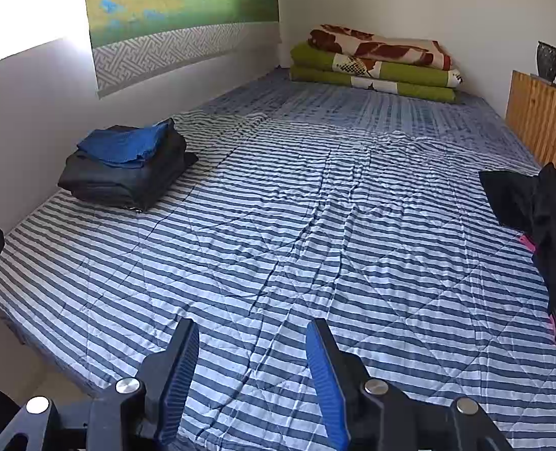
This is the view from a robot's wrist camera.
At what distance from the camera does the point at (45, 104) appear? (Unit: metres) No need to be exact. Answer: About 0.59 m.
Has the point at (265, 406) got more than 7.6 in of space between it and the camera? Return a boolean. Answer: True
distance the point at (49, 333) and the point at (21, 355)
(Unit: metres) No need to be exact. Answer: About 0.57 m.
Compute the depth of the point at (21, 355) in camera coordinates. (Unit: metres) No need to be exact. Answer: About 0.64 m.
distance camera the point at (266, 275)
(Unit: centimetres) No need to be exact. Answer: About 45 cm.
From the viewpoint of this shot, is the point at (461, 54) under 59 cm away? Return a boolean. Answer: False
